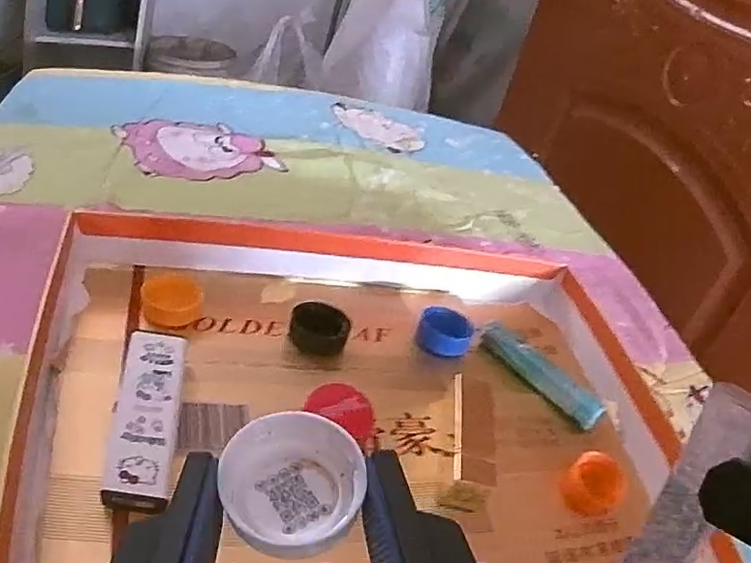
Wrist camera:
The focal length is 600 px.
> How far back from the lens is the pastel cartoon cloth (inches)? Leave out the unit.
17.8
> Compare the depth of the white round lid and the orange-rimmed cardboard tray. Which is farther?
orange-rimmed cardboard tray
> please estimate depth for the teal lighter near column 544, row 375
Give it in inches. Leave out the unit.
11.4
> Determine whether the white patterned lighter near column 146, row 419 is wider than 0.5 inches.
Yes.
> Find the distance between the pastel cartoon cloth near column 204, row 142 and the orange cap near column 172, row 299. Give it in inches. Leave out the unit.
8.4
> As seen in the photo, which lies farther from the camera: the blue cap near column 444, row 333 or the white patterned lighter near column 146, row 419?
blue cap
